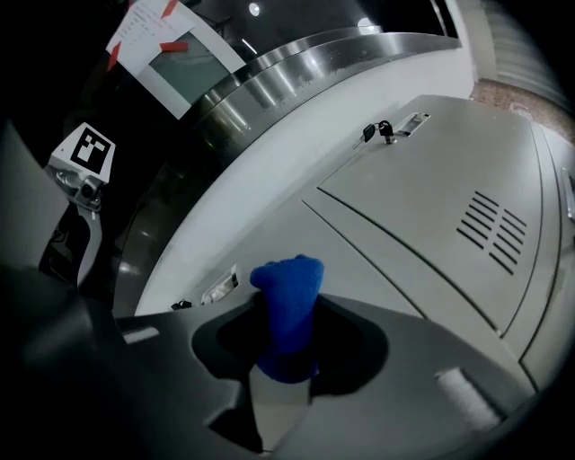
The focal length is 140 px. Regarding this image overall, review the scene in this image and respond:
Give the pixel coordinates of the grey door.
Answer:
(431, 216)

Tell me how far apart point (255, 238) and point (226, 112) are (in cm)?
19.3

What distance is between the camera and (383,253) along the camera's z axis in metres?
0.10

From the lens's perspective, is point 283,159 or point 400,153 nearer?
point 400,153

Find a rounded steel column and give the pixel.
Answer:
(270, 82)

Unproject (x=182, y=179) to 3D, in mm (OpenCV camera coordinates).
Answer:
(-157, -71, 166)

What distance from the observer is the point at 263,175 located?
24.6 cm

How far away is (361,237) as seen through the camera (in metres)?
0.12

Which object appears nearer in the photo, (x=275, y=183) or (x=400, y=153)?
(x=400, y=153)

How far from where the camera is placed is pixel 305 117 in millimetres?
216

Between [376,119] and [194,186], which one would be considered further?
[376,119]

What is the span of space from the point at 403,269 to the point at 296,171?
24.1 cm

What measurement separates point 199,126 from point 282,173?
16.3 cm

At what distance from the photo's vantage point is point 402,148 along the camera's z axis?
0.14 metres

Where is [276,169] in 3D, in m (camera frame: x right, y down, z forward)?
(-0.024, -0.111, 0.248)

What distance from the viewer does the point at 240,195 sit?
24.8cm

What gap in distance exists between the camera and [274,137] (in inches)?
8.68

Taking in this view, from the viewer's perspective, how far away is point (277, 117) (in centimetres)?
16.7

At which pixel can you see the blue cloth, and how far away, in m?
(287, 315), 0.075 m
